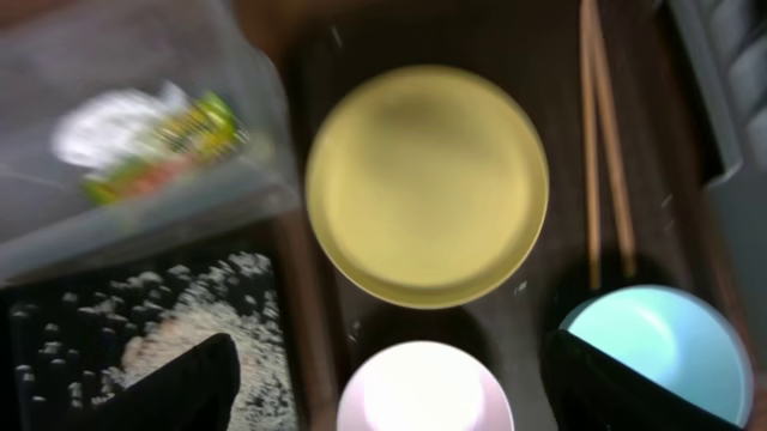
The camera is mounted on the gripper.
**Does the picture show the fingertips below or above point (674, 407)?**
Above

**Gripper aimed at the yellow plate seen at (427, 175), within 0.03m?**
No

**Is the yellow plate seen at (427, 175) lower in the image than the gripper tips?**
No

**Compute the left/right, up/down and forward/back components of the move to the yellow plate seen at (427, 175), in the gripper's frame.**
Right 0.034m; down 0.038m; forward 0.229m

